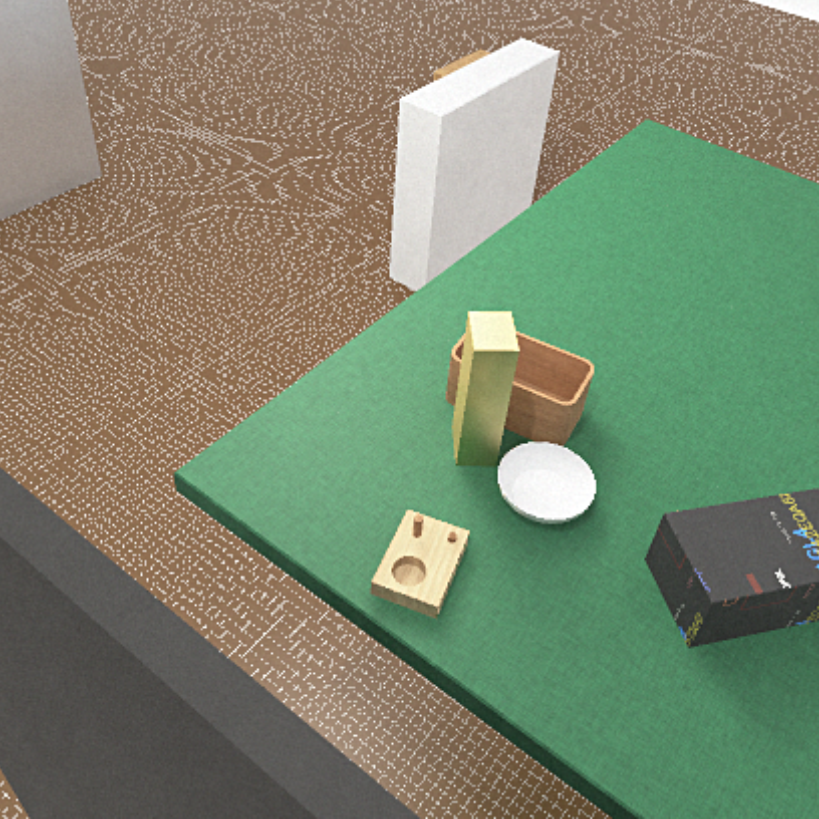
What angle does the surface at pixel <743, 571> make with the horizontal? about 0 degrees
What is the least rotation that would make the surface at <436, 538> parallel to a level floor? about 1 degree
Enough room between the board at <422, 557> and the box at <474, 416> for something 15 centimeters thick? no
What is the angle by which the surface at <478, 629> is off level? about 0 degrees
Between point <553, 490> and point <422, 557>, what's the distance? about 16 centimeters
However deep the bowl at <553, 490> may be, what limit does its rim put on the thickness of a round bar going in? about 9 centimeters
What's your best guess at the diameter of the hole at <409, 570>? about 3 centimeters
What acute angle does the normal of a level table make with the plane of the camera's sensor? about 46 degrees
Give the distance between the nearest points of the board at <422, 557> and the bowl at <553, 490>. about 5 centimeters
